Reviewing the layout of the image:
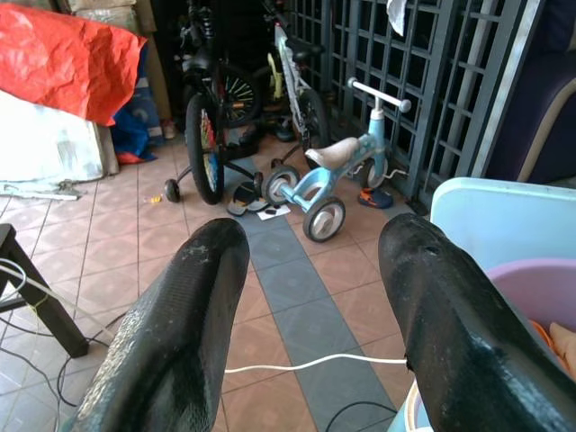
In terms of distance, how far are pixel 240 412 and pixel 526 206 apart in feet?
2.56

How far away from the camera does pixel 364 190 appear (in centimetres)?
147.8

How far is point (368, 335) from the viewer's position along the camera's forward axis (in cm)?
102.0

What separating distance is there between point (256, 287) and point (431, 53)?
0.96 metres

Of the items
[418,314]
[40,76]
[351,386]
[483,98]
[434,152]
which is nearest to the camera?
[418,314]

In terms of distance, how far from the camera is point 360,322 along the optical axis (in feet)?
3.45

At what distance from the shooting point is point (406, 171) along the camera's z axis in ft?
4.77

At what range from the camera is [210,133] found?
145.6 cm

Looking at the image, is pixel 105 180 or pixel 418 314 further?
pixel 105 180

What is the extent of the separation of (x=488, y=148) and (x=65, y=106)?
67.21 inches

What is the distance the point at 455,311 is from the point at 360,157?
4.423 ft

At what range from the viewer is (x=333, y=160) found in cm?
128.3

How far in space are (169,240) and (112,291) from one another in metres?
0.27

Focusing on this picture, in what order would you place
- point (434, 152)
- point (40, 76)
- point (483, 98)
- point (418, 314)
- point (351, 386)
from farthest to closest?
point (40, 76), point (434, 152), point (483, 98), point (351, 386), point (418, 314)

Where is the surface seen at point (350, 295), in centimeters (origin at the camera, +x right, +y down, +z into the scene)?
(18.9, 25.0, 112.0)

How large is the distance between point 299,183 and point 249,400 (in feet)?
2.54

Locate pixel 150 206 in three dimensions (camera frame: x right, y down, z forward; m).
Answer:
(-0.576, -0.032, 1.521)

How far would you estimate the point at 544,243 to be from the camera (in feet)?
1.47

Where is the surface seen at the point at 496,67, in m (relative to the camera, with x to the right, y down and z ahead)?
(0.622, -0.438, 1.083)

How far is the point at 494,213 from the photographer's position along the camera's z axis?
1.491 feet

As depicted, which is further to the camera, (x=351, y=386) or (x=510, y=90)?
(x=510, y=90)

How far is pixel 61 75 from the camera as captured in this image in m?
1.54

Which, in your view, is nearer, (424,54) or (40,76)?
(424,54)
